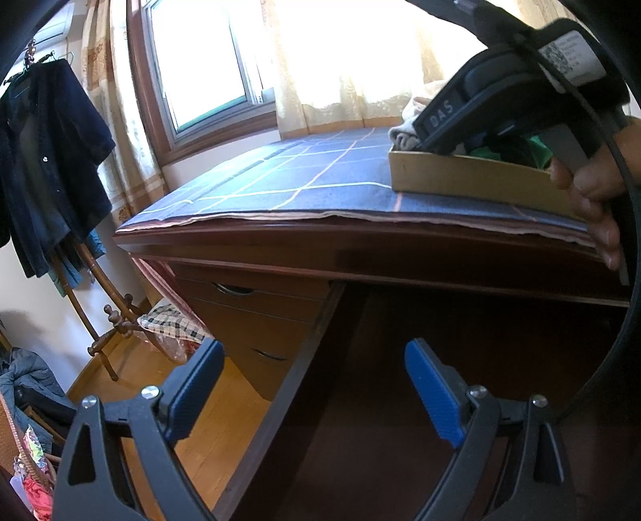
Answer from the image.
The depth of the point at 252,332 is 39.2cm.
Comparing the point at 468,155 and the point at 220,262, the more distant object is the point at 220,262.
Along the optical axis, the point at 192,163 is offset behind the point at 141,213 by 60.3cm.
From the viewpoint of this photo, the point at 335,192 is 18.7cm away.
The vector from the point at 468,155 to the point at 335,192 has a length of 11.6cm.
